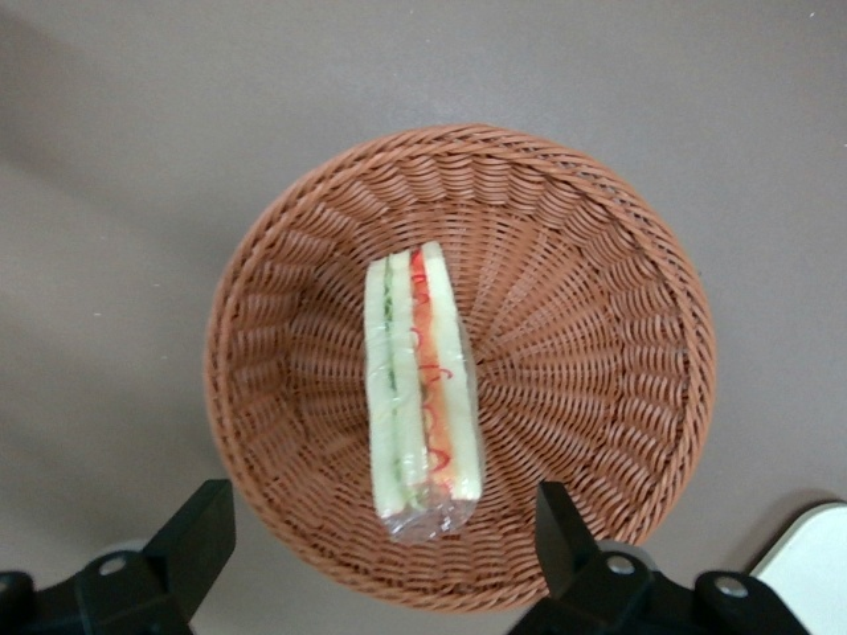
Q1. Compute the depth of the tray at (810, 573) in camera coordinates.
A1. 368 millimeters.

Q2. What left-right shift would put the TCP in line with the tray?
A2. 289 millimeters to the right.

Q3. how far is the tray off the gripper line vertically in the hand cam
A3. 159 millimeters down.

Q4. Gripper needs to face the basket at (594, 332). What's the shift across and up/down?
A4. 119 millimeters to the right; 20 millimeters up.

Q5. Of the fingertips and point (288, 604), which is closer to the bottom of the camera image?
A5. Point (288, 604).

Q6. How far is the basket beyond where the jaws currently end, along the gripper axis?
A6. 166 millimeters.

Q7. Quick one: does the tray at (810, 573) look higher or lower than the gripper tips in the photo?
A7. Lower.

